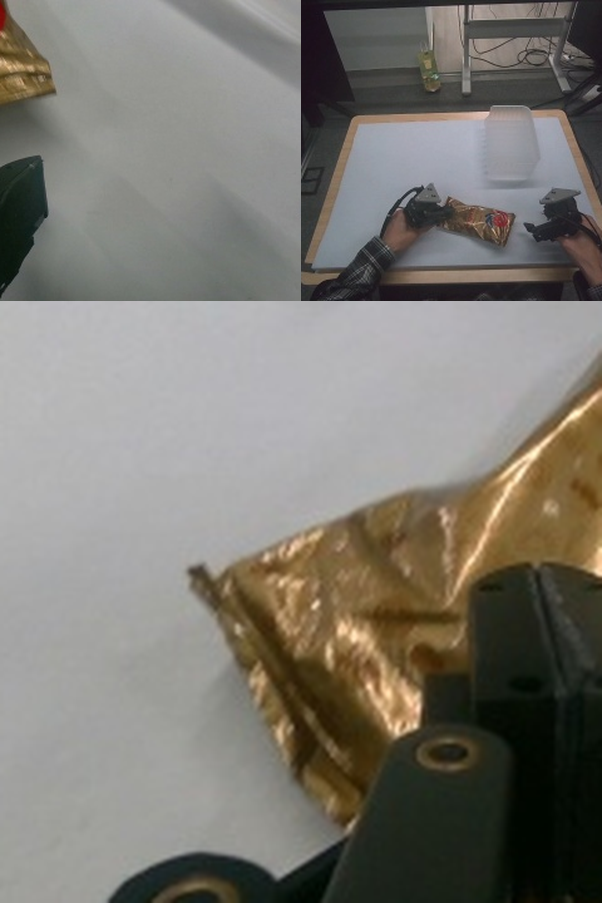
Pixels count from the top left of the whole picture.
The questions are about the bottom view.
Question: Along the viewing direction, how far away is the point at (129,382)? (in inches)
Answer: around 7 in

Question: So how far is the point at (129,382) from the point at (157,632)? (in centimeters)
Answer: around 6 cm

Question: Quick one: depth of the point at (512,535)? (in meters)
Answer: around 0.11 m

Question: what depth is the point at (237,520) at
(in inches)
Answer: around 6 in

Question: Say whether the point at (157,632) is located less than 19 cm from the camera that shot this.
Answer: yes

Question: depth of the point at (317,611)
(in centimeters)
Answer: around 11 cm

